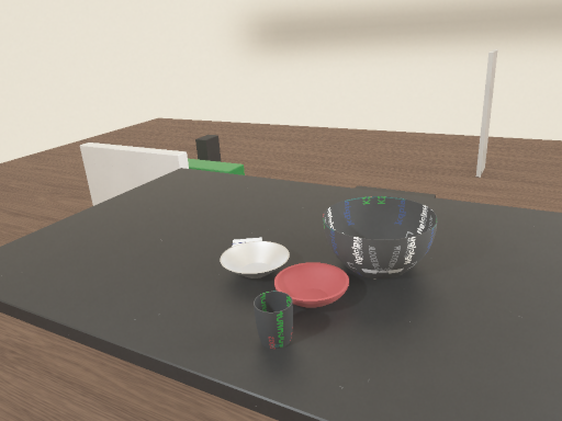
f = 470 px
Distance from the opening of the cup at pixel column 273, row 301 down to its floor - 2.3 in
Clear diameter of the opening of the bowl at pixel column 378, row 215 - 7.7 in
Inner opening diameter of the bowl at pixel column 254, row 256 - 4.7 in
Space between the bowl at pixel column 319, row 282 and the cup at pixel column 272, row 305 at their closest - 1.3 in
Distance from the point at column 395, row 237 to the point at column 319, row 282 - 8.0 in
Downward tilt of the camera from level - 22 degrees
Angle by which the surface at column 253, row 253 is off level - 38 degrees
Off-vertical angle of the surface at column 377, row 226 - 28 degrees
